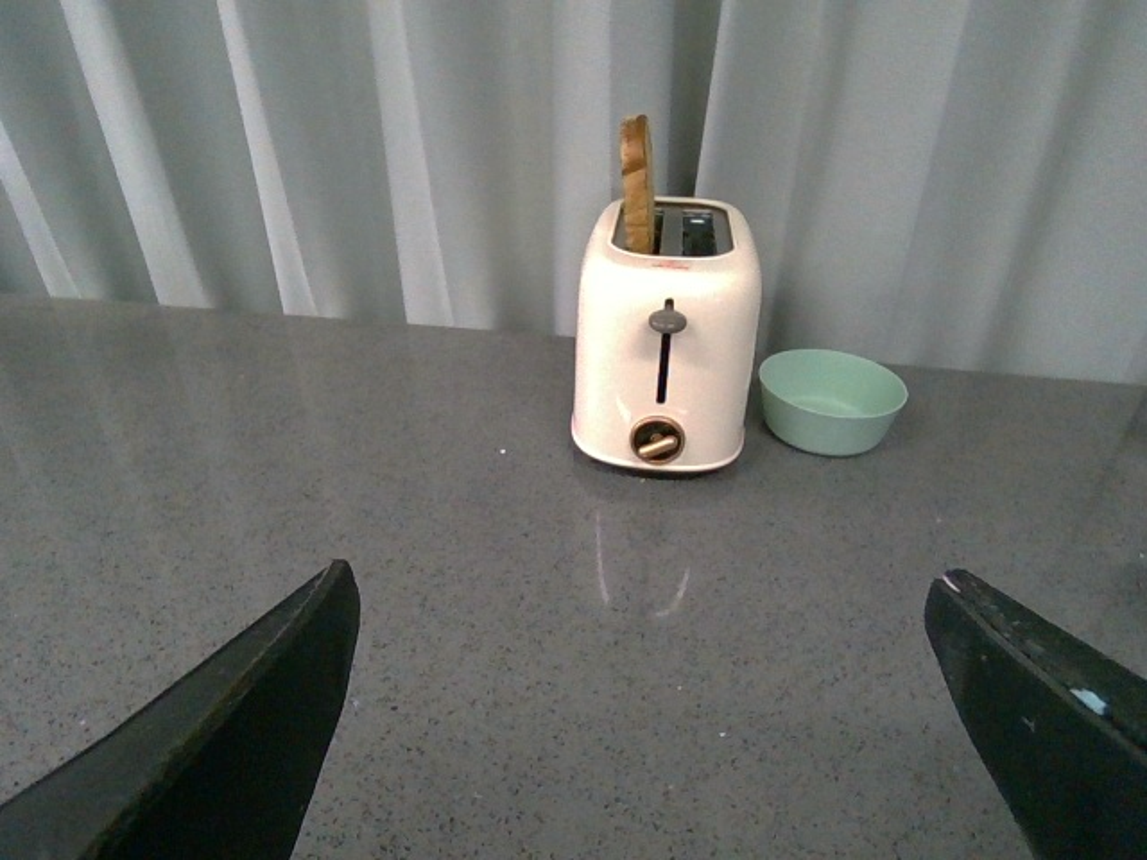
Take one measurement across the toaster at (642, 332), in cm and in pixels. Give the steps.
Physical span: about 12.2 cm
Opposite edges: (578, 328), (755, 340)
Apparent span = sqrt((755 - 578)^2 + (340 - 328)^2) = 177 px
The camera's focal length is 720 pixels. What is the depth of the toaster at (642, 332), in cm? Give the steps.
Distance from the camera = focal length * physical span / apparent span = 720 * 12.2 / 177 = 49.6 cm
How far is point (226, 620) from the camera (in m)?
0.422
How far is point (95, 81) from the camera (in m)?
0.702
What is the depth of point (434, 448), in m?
0.587
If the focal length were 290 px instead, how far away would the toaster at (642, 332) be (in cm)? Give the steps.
Distance from the camera = focal length * physical span / apparent span = 290 * 12.2 / 177 = 20.0 cm
